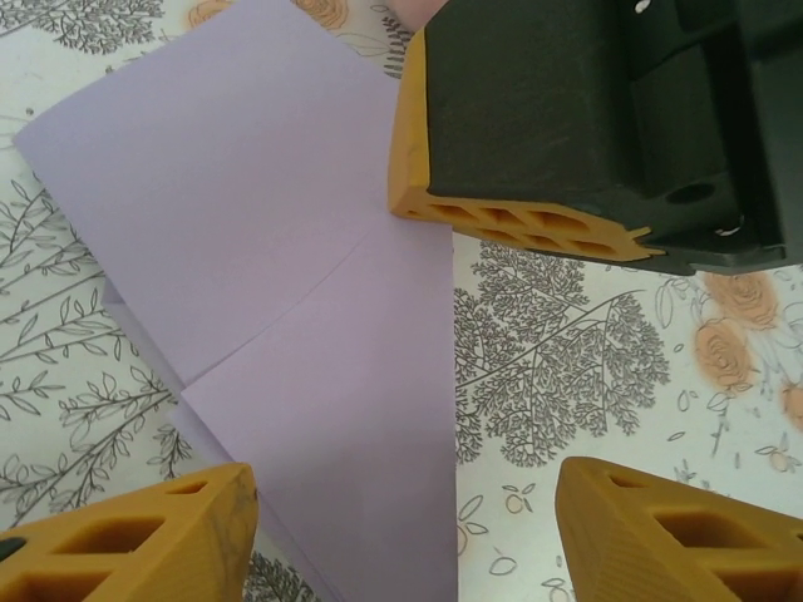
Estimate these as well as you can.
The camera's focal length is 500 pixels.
Operator: Check: the paper at column 216, row 169 lies to the left of the end effector? Answer in JSON.
Robot: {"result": true}
Operator: camera view, up or down, to get the fingers pointed at the paper at column 216, row 169
Answer in JSON.
Robot: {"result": "up"}
Operator: The paper at column 216, row 169: how far in front of the fingers, along the direction the hand points (centimeters)? Answer in JSON.
Robot: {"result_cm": 7.9}
